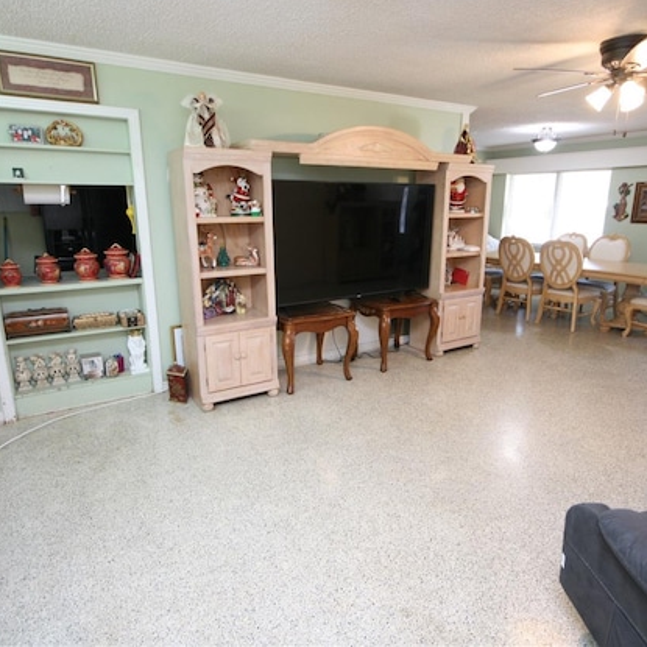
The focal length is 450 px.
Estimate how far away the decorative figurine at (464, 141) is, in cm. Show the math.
Edges: (467, 124), (473, 162)
Real size ≈ 34.3 cm
Apparent size = sqrt((473 - 467)^2 + (162 - 124)^2) = 38 px
Depth = focal length * real size / apparent size = 450 * 34.3 / 38 = 406.2 cm
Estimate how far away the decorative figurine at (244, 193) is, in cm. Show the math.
Edges: (242, 173), (242, 216)
Real size ≈ 29.6 cm
Apparent size = 216 - 173 = 43 px
Depth = focal length * real size / apparent size = 450 * 29.6 / 43 = 309.8 cm
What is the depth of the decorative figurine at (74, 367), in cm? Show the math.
Edges: (70, 349), (75, 382)
Real size ≈ 23.7 cm
Apparent size = sqrt((75 - 70)^2 + (382 - 349)^2) = 33 px
Depth = focal length * real size / apparent size = 450 * 23.7 / 33 = 323.2 cm
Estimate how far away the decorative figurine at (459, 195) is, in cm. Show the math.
Edges: (459, 177), (458, 210)
Real size ≈ 30.2 cm
Apparent size = sqrt((459 - 458)^2 + (210 - 177)^2) = 33 px
Depth = focal length * real size / apparent size = 450 * 30.2 / 33 = 411.8 cm
